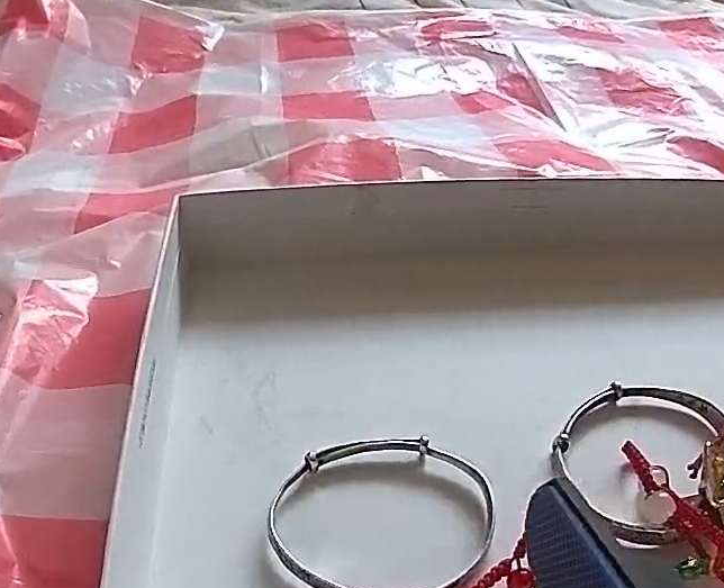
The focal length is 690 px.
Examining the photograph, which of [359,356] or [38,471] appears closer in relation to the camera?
[38,471]

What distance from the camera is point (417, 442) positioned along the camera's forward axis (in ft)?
0.713

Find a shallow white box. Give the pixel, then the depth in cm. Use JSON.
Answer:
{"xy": [483, 234], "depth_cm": 28.7}

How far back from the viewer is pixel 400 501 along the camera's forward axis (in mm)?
206

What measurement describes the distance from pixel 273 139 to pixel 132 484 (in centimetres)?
24.9

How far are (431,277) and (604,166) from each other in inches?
5.78

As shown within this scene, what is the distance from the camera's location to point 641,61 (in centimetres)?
48.6

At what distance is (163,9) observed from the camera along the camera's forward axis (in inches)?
20.17

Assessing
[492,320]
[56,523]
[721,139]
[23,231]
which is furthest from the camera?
[721,139]

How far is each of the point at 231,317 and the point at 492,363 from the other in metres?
0.101

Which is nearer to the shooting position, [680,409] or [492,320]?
[680,409]

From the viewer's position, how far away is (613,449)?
22.3cm

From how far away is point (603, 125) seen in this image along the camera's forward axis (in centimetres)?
41.3

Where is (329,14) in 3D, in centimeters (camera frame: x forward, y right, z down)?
(56.1, -2.2, -23.9)

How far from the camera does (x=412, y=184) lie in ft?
0.897

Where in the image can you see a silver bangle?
[380, 536]

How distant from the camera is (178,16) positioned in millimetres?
519

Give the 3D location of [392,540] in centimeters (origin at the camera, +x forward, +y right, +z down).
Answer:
(19.7, 1.1, 7.2)

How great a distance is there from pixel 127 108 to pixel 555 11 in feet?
1.294
